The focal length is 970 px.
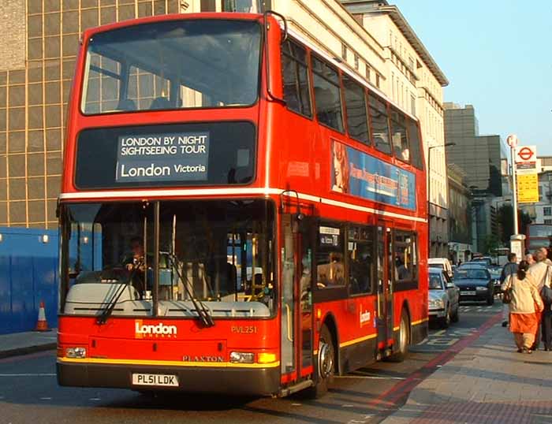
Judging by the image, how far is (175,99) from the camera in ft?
35.6

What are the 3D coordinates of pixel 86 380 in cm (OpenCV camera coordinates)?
(-207, 184, 1060)

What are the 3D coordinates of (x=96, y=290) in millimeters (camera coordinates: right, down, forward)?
(-1975, 864, 10695)

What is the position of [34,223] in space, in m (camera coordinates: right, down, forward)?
(-13.21, 0.62, 53.09)

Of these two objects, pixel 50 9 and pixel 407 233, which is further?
pixel 50 9

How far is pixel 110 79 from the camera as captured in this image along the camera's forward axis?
11.4 m

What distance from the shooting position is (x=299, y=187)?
11164 mm

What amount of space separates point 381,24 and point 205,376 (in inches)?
2734

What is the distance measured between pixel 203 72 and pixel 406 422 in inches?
172

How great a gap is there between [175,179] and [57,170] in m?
44.2

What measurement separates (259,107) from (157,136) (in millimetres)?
1199

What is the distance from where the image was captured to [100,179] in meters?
10.8

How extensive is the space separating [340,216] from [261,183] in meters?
2.75

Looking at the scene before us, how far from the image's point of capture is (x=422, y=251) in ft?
60.6

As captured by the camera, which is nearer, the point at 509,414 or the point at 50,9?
the point at 509,414

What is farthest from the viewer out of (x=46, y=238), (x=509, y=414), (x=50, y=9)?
(x=50, y=9)

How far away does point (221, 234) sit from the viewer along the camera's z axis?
1031 centimetres

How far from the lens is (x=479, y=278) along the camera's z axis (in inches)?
1625

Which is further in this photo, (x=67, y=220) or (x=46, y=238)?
(x=46, y=238)

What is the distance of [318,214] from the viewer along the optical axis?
11914 mm

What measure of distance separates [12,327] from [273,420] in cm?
1573

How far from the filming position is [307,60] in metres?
12.0

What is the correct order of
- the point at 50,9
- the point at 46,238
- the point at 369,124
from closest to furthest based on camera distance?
the point at 369,124
the point at 46,238
the point at 50,9
